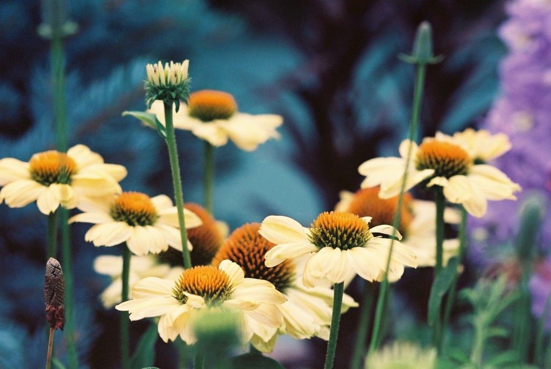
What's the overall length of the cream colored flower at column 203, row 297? 8.6 centimeters
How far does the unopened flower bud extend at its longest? 3.6 centimeters
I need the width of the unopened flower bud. 1.0 centimeters
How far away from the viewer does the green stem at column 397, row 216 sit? 50.3 centimeters
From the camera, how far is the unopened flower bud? 46.1 centimeters
